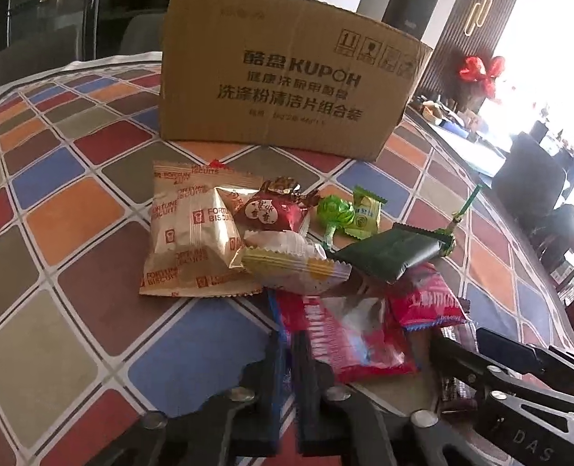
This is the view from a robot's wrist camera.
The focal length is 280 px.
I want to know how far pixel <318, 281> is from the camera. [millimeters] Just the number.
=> 130
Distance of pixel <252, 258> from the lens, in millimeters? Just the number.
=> 124
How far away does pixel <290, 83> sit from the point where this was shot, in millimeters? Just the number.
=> 218
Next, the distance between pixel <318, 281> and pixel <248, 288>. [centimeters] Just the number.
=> 3.7
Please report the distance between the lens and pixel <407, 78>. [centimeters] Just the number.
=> 21.9
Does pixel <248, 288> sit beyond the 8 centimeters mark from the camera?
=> yes
